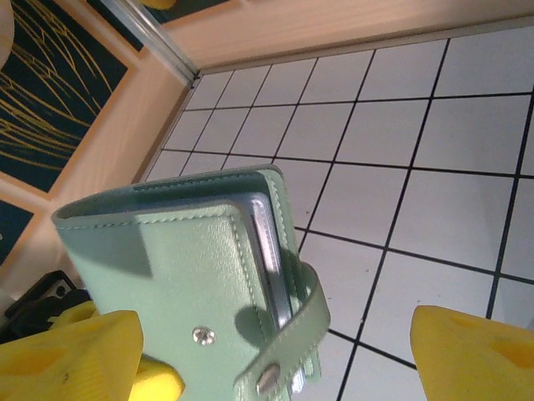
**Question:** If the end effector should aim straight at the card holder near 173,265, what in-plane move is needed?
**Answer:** Needs 3.1 centimetres to the left and 1.0 centimetres up to point at the card holder near 173,265.

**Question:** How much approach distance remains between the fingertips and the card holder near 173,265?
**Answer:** Still 1.5 centimetres.

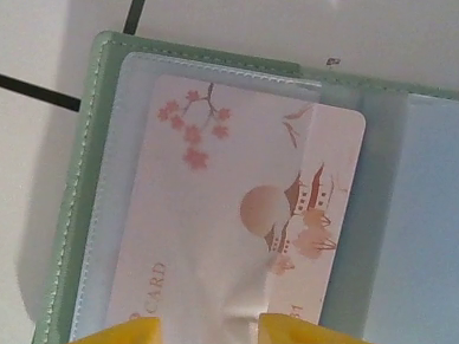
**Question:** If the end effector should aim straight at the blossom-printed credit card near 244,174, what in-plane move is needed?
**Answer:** Needs 1.0 centimetres to the right and 1.3 centimetres up to point at the blossom-printed credit card near 244,174.

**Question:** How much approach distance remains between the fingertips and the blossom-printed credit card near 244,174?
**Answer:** Still 4.6 centimetres.

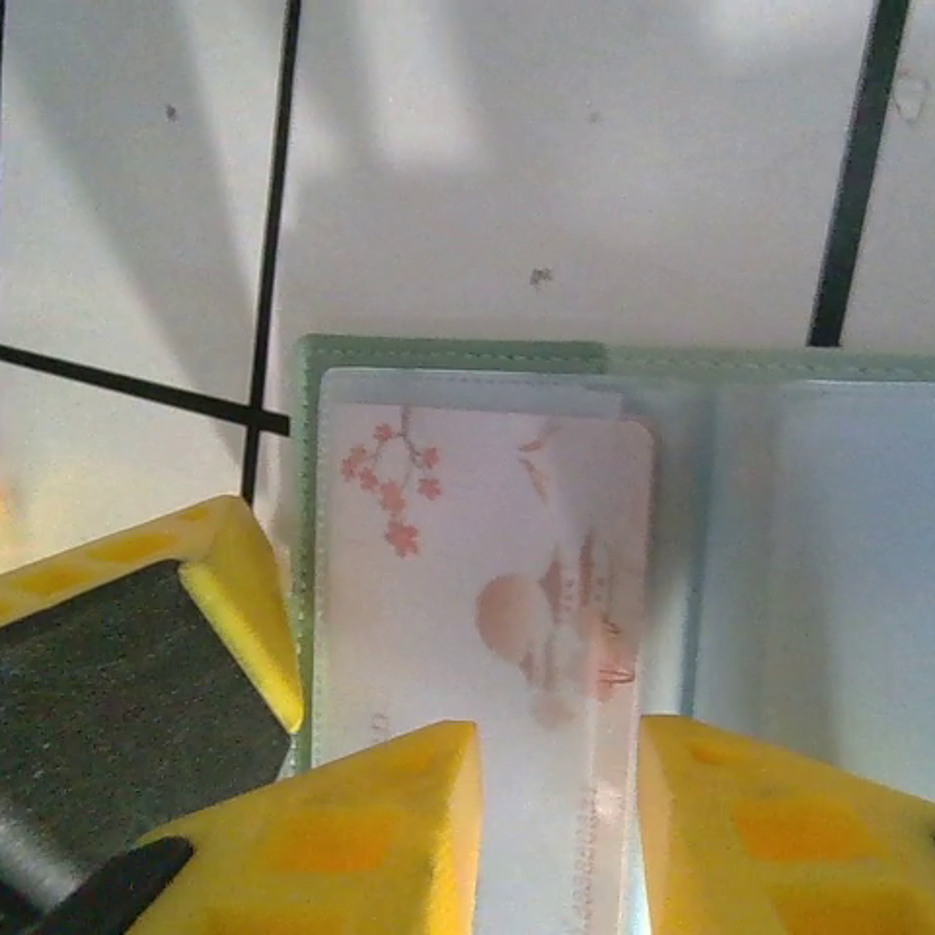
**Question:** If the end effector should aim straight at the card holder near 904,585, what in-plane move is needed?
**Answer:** Needs 4.2 centimetres to the right and 1.9 centimetres up to point at the card holder near 904,585.

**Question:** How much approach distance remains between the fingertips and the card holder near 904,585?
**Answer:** Still 0.9 centimetres.

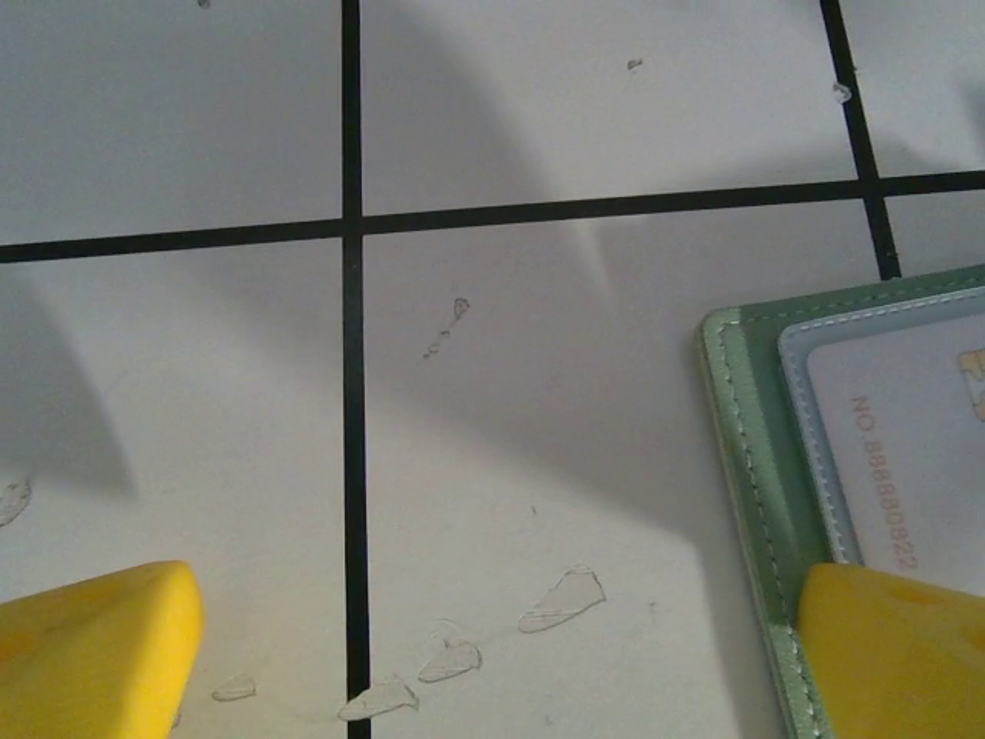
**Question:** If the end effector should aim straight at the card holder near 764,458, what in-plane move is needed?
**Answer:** Needs 4.4 centimetres to the right and 1.4 centimetres up to point at the card holder near 764,458.

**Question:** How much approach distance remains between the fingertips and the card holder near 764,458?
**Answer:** Still 1.6 centimetres.

